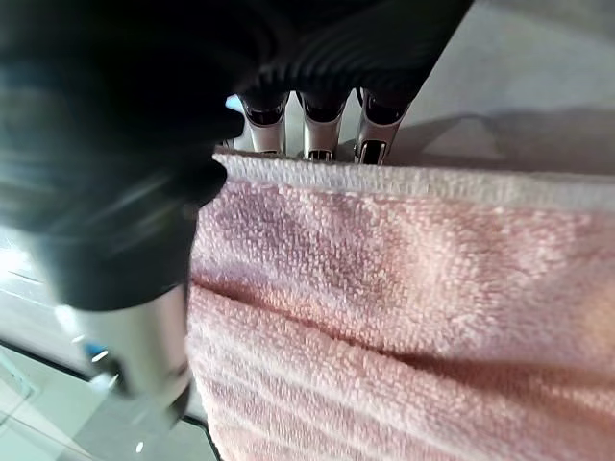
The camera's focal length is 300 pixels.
Q1. In the actual world, the spot at (240, 76) is how far from the spot at (559, 106) (centimeters)? Roughly is fine. Answer in JSON.
A1. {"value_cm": 14}

Q2. The spot at (78, 324) or the spot at (517, 29): which one is nearer the camera? Answer in JSON.
A2. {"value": "spot at (78, 324)"}

Q3. Roughly how far is the spot at (78, 324) from the spot at (488, 24) in the actual scene (centimeters)? Roughly is fine. Answer in JSON.
A3. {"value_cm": 18}

Q4. How far off is the spot at (332, 54) from whoever took this picture (centimeters)? Roughly is fine. Answer in JSON.
A4. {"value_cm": 7}

Q5. Does the spot at (524, 320) sit beyond the 30 centimeters mark from the camera? Answer in JSON.
A5. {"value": false}

